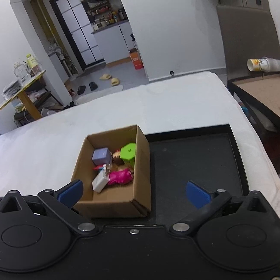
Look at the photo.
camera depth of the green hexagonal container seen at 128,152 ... 38 centimeters.
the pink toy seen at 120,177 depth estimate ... 37 centimeters.
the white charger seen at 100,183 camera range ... 36 centimeters.
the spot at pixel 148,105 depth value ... 60 centimeters.
